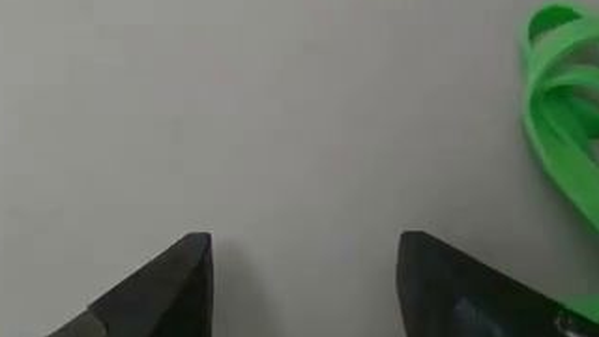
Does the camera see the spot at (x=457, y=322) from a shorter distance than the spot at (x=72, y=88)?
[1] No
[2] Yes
2

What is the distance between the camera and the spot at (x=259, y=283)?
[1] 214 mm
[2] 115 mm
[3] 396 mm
2

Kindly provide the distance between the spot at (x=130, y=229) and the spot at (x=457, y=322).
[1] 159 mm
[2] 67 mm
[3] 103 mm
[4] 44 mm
2

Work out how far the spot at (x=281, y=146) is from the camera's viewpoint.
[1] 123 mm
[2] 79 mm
1

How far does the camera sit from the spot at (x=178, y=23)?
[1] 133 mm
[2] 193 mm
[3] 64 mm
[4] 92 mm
1

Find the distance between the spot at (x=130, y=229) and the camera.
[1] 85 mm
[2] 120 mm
2

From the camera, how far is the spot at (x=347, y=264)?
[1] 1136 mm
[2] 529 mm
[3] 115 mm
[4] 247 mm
3

